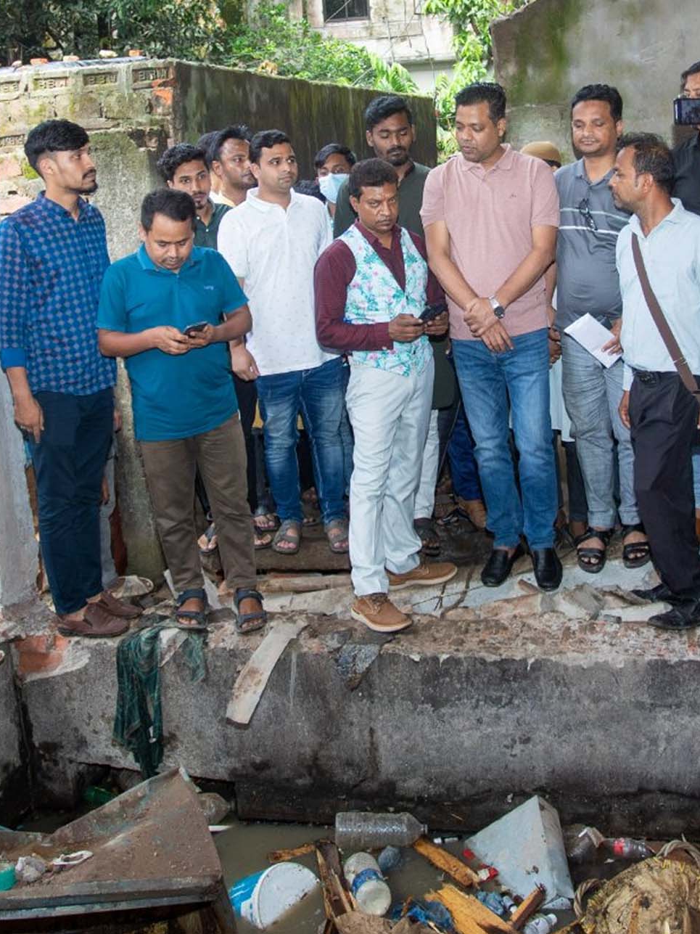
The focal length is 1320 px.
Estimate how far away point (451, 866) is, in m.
5.17
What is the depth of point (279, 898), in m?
5.04
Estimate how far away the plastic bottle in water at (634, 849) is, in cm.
525.4
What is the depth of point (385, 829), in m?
5.32
